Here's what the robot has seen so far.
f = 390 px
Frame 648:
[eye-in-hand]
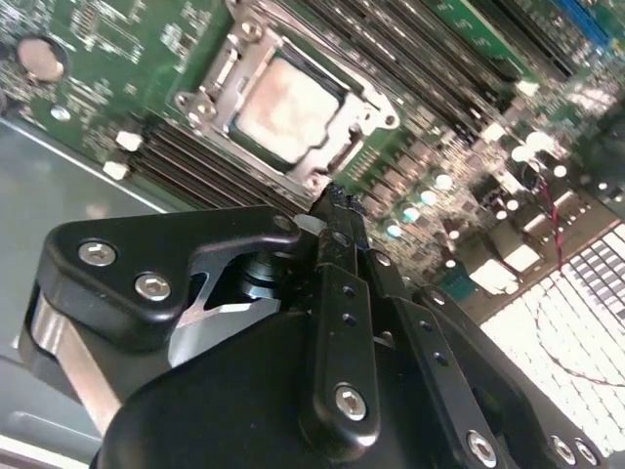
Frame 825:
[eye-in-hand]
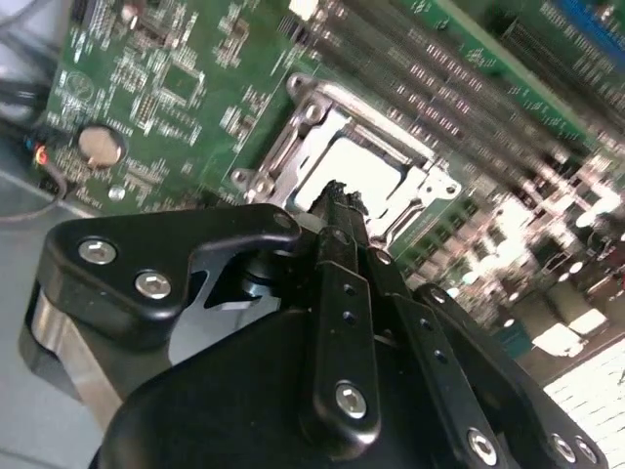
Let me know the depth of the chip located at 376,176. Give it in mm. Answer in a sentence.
Looking through the camera, the chip located at 376,176 is about 191 millimetres away.

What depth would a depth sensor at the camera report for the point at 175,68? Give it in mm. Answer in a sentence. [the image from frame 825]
Along the camera's viewing axis, the point at 175,68 is 174 millimetres out.

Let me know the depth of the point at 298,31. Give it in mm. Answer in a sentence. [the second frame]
From the lens, the point at 298,31 is about 152 millimetres away.

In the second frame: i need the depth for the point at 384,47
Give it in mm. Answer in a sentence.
The image puts the point at 384,47 at a depth of 164 millimetres.

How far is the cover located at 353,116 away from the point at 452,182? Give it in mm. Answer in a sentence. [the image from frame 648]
The estimated distance from the point at 452,182 to the cover located at 353,116 is 72 millimetres.

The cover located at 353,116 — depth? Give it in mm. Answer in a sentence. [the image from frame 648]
Seen from the camera, the cover located at 353,116 lies at a depth of 197 millimetres.

